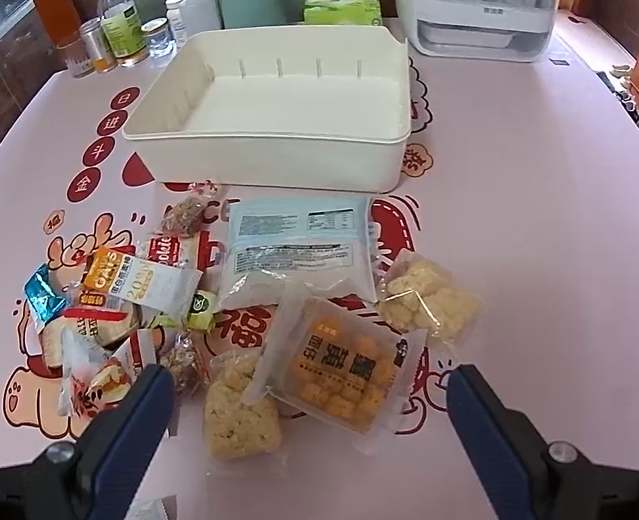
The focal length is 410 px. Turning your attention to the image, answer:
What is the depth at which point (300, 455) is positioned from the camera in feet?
0.98

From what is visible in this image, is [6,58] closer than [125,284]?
No

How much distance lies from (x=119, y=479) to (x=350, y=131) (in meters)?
0.47

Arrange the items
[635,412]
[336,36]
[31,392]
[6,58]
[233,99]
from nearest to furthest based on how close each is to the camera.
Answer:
[635,412] → [31,392] → [336,36] → [233,99] → [6,58]

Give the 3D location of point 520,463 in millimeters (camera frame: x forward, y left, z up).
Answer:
(70, -43, -43)

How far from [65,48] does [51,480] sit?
2.847ft

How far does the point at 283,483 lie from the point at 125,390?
0.15 metres

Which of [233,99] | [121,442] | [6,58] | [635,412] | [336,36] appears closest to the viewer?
[121,442]

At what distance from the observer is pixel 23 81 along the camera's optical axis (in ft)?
4.44

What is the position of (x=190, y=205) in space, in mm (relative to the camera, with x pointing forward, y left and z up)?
(411, 137, 58)

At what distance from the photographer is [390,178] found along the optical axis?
1.332ft

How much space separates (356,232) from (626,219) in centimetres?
35.0

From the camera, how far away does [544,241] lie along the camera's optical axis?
38.7cm

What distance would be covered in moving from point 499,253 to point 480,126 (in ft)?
0.66

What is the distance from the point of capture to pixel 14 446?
30.0 cm

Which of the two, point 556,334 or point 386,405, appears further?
point 556,334

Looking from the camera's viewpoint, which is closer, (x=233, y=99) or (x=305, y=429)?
(x=305, y=429)

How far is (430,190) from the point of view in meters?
0.43

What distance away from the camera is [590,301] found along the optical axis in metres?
0.34

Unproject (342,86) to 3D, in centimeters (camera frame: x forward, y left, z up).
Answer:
(54.4, -3.4, 25.0)

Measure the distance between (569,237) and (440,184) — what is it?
162mm

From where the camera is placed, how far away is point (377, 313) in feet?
1.17

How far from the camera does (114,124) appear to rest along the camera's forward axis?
558mm
